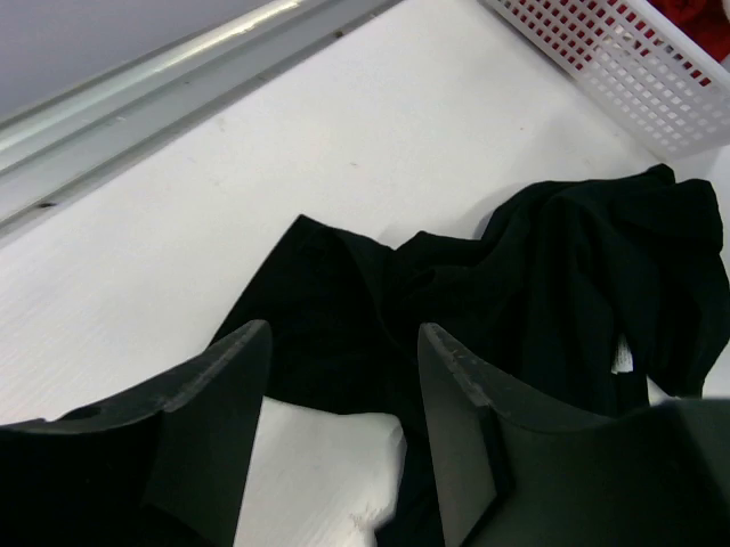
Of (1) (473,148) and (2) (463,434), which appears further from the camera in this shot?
(1) (473,148)

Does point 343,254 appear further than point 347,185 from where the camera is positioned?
No

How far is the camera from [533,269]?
301 mm

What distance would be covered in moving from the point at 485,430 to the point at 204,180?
0.888 ft

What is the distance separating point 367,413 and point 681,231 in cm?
26.5

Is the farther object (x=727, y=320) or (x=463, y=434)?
(x=727, y=320)

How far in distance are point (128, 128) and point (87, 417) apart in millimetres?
276

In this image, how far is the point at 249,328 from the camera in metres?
0.135

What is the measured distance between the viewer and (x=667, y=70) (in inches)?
14.98

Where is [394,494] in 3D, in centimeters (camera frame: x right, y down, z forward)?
(2.0, 12.8, 26.7)

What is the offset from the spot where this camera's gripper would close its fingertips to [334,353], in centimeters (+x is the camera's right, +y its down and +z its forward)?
(-1.0, 2.7, 11.9)

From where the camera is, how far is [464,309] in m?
0.274

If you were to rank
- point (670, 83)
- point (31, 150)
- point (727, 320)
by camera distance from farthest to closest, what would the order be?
point (670, 83) → point (727, 320) → point (31, 150)

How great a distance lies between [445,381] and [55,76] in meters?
0.289

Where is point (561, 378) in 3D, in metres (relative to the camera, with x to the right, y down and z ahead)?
(0.133, 0.065, 0.292)

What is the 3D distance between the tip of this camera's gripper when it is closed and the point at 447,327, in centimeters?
13.3

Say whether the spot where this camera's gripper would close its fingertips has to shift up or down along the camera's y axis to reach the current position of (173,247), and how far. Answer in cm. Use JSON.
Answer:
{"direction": "up", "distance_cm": 3.7}

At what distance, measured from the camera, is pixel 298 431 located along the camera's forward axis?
10.30 inches

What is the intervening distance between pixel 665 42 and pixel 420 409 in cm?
36.3

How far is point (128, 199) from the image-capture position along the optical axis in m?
0.276

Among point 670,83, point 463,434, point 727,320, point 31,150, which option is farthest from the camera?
point 670,83

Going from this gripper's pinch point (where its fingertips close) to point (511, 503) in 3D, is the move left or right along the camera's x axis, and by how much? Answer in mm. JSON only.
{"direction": "right", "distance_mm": 27}

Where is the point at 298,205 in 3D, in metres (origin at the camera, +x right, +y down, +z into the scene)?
(-0.043, -0.053, 0.312)

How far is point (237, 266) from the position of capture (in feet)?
0.931

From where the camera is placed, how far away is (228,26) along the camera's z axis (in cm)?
33.4

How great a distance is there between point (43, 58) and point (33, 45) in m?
0.011

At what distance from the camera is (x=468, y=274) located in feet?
0.899
